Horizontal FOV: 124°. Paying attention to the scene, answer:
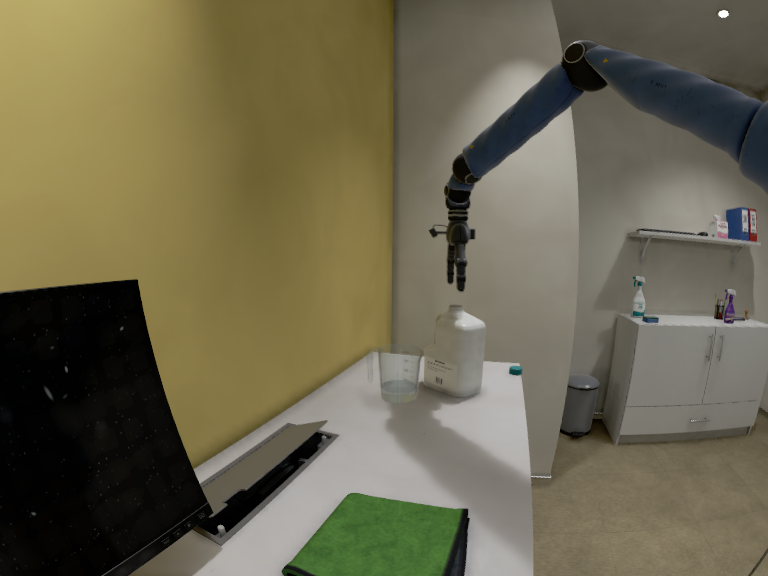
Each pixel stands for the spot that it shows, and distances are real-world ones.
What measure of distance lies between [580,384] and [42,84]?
256.4 centimetres

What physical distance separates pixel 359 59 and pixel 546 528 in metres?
2.120

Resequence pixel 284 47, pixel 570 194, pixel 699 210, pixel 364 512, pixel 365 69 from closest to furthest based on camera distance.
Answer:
pixel 364 512 → pixel 284 47 → pixel 365 69 → pixel 570 194 → pixel 699 210

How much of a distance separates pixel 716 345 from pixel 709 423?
1.796 ft

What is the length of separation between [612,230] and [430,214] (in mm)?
1427

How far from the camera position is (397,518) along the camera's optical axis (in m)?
0.445

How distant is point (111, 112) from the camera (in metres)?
0.371

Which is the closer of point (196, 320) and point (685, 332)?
point (196, 320)

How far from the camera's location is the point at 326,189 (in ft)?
3.423

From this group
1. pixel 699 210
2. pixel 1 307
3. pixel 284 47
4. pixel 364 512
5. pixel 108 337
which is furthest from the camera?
pixel 699 210

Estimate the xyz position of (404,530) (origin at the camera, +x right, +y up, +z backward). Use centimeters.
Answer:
(2.9, -34.2, -41.8)

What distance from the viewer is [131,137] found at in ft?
1.367

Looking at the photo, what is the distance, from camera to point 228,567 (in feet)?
1.088

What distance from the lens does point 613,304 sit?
6.886ft

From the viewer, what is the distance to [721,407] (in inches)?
58.23

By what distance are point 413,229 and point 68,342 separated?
151.2 centimetres

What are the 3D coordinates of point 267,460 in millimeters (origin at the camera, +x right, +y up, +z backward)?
(-214, -317, -573)

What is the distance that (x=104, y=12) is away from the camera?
29.7 cm

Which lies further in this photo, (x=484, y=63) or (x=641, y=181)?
(x=641, y=181)

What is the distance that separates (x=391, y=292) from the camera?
5.592 feet

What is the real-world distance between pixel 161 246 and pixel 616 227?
2529 mm

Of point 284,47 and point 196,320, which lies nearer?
point 196,320

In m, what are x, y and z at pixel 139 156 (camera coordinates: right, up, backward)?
(-0.386, 0.208, -0.438)
